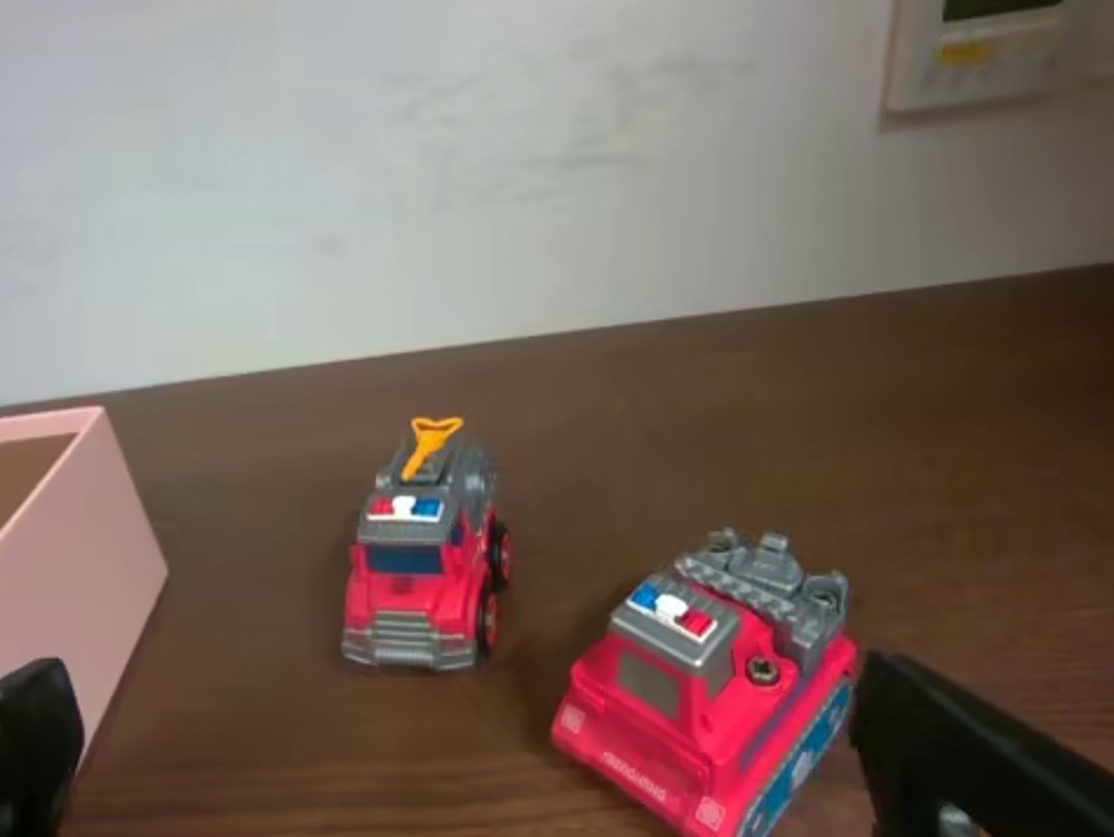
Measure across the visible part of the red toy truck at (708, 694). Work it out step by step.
Actual span ≈ 9.5 cm
Opposite edges: (637, 797), (798, 568)
Span in the image = √((798 - 637)² + (797 - 568)²) = 280 px
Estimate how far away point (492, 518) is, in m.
0.358
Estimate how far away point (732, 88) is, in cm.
55.2
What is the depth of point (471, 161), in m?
0.572
